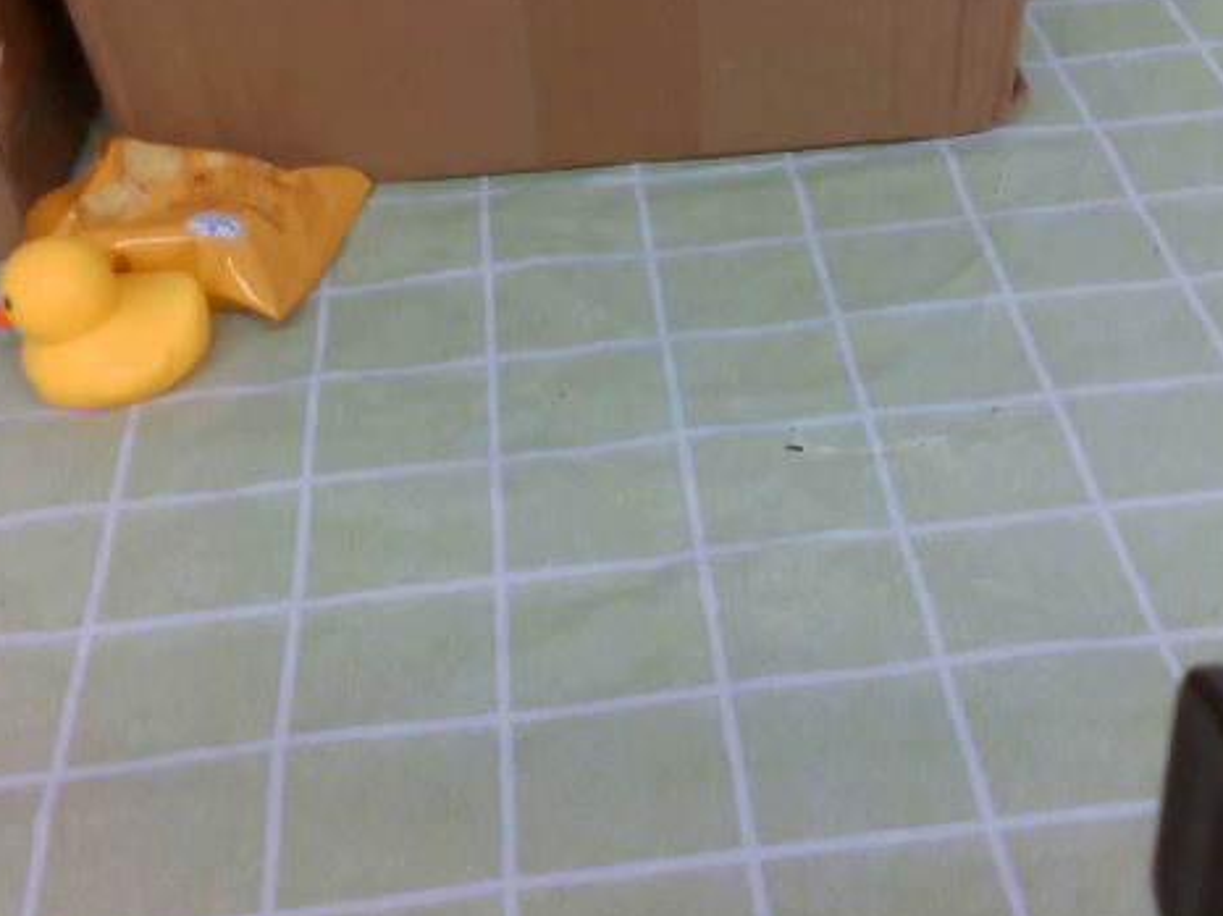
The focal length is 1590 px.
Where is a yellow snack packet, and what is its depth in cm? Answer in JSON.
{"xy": [255, 229], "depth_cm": 46.7}
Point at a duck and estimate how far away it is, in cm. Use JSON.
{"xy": [111, 339], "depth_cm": 43.6}
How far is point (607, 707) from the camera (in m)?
0.358
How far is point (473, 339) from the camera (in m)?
0.455
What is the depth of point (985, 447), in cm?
41.0
